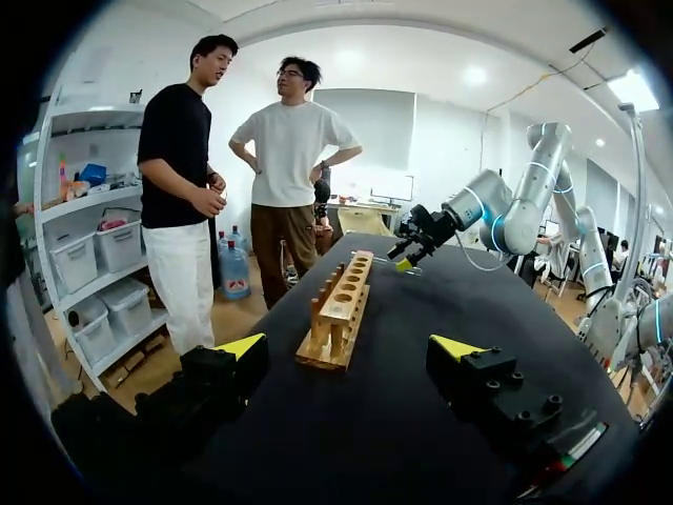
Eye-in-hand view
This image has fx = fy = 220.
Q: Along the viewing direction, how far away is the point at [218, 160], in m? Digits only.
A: 1.870
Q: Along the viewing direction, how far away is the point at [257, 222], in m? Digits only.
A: 1.114
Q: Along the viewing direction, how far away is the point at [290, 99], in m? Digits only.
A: 0.873
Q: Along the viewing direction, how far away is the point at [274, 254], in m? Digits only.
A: 1.198
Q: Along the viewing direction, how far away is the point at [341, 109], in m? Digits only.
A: 2.498
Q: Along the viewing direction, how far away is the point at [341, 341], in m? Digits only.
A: 0.261
